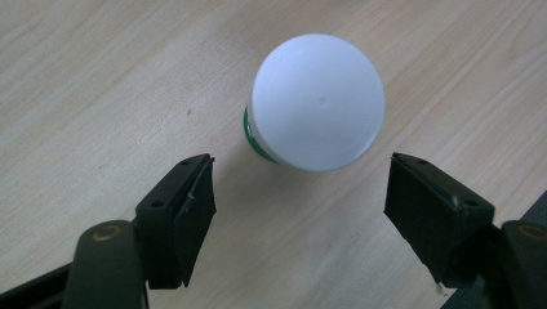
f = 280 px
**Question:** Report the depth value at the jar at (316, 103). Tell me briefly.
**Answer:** The distance from the camera to the jar at (316, 103) is 8.1 centimetres.

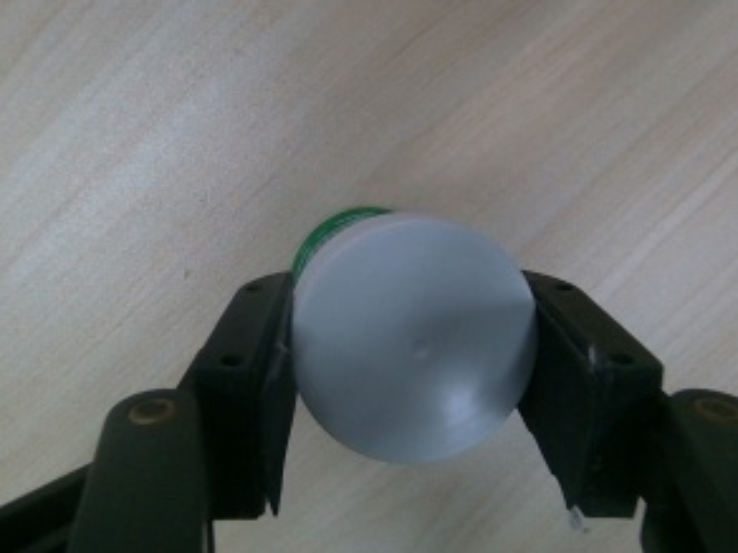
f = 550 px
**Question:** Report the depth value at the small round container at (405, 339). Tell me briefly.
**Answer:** The distance from the camera to the small round container at (405, 339) is 8.3 centimetres.

